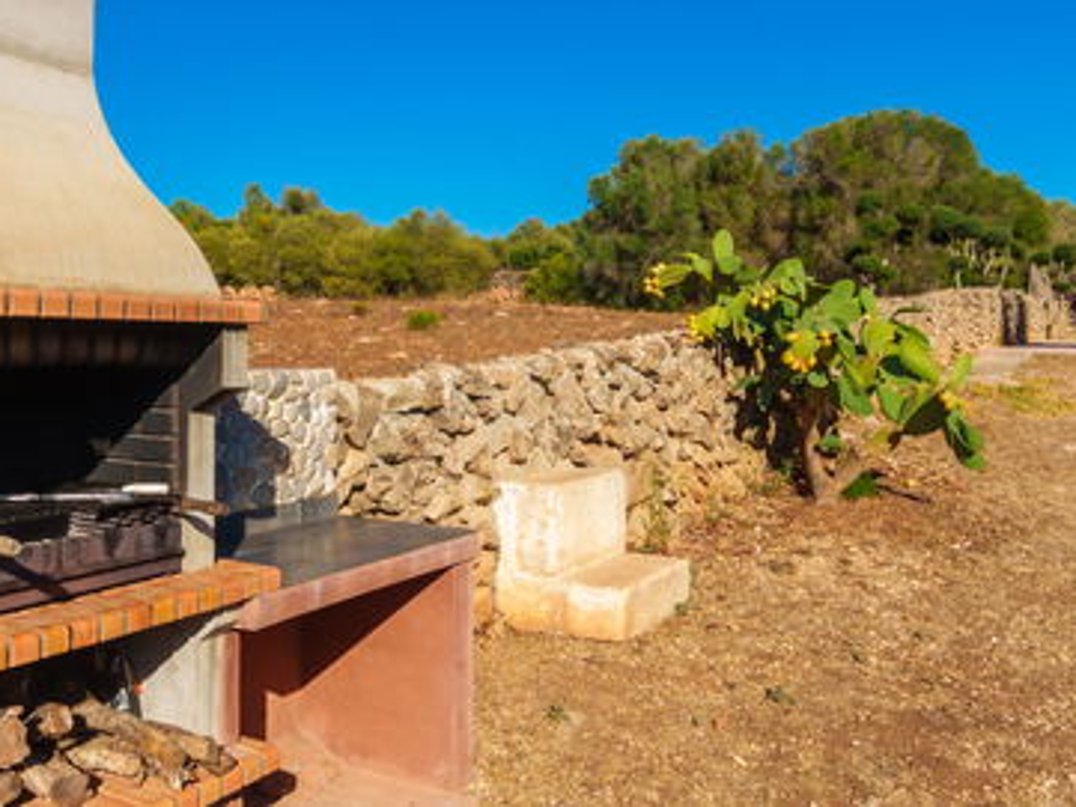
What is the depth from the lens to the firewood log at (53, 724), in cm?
264.8
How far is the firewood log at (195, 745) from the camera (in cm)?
278.3
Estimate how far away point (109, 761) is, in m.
2.604
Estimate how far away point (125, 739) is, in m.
2.742
